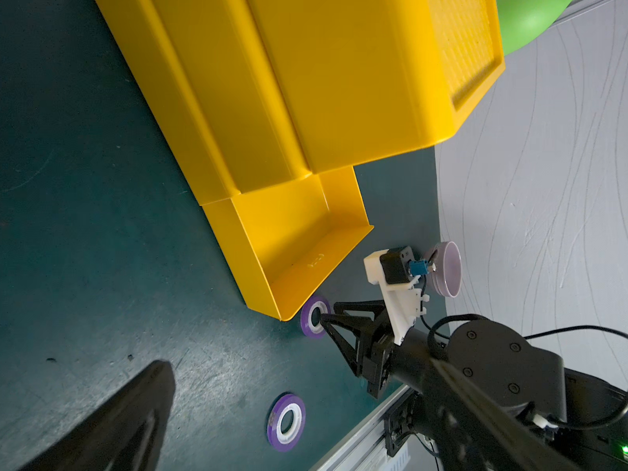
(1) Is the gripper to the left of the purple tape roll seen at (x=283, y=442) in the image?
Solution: Nope
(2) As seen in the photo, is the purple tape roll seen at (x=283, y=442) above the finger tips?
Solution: Nope.
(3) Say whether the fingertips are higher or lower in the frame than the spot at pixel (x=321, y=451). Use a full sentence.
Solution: In the frame, the fingertips appear higher than the spot at pixel (x=321, y=451).
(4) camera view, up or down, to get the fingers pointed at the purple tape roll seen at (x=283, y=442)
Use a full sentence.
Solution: Judging by the wrist camera, the tool tip reaches alignment with the purple tape roll seen at (x=283, y=442) by moving down.
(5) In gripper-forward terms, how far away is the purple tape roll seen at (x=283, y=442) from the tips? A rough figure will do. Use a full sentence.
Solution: The forward offset of the purple tape roll seen at (x=283, y=442) from the gripper's fingertips along the gripper's axis is 104 mm.
